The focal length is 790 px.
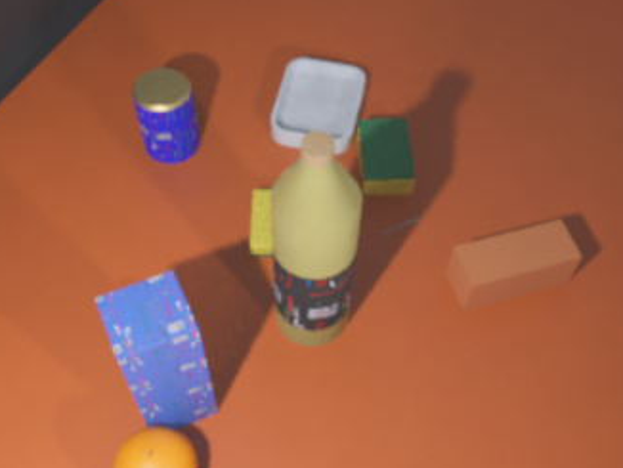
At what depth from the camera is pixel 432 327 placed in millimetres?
940

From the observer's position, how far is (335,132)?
111.0 cm

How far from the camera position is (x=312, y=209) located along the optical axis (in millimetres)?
720

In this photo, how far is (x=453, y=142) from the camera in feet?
3.634

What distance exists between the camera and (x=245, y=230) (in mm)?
1017

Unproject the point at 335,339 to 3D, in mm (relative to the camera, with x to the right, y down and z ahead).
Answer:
(31, 127, 929)

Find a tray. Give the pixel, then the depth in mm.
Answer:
(318,102), 1142 mm

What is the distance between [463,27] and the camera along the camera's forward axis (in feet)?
4.073

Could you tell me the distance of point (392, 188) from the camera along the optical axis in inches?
40.92

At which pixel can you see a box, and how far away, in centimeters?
(159, 350), 70.9 centimeters

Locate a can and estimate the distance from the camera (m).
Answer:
(167, 115), 0.996 m

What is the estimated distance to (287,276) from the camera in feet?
2.659

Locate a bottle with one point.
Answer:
[314, 243]
